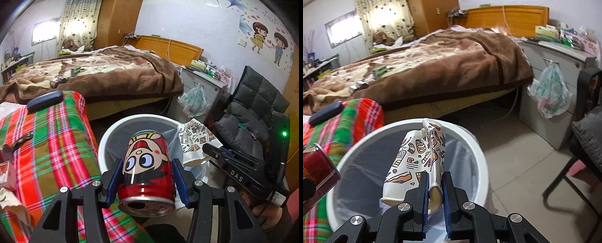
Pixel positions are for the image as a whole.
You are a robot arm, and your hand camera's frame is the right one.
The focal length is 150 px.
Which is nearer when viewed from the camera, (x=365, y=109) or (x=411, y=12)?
(x=365, y=109)

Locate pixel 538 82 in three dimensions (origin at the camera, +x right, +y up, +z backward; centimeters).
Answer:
(45.5, 21.5, -70.2)

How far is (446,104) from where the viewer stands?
0.734m

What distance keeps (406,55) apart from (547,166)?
4.301 ft

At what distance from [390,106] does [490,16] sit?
1.351 metres

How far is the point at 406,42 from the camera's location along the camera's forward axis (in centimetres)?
225.4

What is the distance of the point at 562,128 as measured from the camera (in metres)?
0.684

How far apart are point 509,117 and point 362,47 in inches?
99.27

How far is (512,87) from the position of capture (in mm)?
803

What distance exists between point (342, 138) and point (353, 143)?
0.032m

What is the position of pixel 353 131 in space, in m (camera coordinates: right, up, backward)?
(-0.247, -0.019, -0.329)

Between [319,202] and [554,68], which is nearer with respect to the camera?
[319,202]

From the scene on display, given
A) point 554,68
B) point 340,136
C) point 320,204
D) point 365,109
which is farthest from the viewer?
point 554,68

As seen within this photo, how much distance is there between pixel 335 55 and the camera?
189.1 cm

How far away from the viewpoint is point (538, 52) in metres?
0.654

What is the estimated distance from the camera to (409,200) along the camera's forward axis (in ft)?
0.253

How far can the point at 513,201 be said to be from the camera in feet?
1.900
